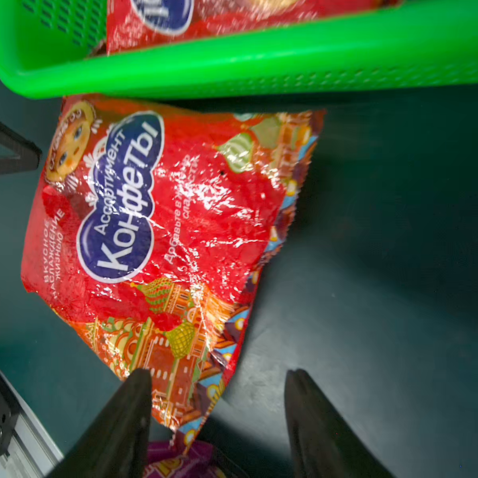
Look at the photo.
gripper has to go left to reach the basket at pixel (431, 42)?
Answer: No.
In the camera's picture, would you move the gripper up or down to point at the basket?
Answer: Up.
Distance from the jaw tips to the basket along the approach axis?
Answer: 50 millimetres.
